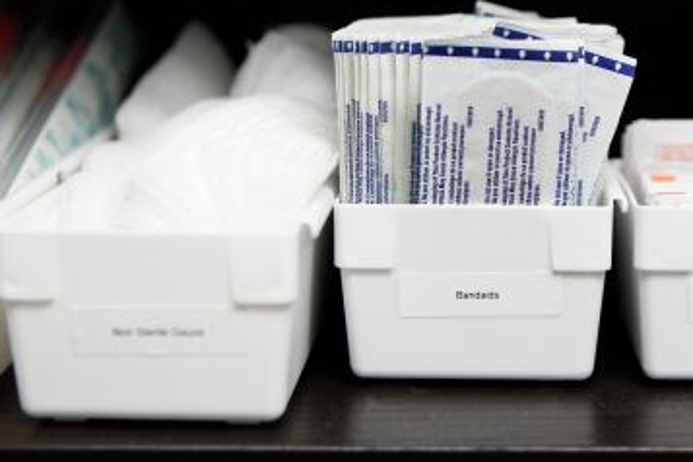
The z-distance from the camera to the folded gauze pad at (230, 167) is 62cm.
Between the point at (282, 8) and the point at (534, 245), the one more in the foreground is the point at (534, 245).
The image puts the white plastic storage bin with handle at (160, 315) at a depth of 59cm.
